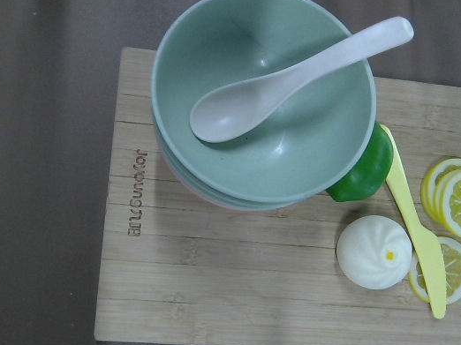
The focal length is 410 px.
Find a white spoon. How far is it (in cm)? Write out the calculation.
Pixel: (230, 110)
Edge pixels: (192, 130), (408, 22)
Apparent span = sqrt((408 - 192)**2 + (130 - 22)**2) = 241 px
Real span ~ 14.9 cm
Depth = focal length * real span / apparent span = 410 * 14.9 / 241 = 25.3 cm
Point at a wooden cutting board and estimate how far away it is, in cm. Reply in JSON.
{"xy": [197, 272], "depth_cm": 33.7}
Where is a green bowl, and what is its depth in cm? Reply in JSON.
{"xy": [240, 33], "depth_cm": 28.0}
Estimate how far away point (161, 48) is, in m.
0.24
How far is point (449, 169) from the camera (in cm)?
36.0
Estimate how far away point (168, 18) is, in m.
0.36
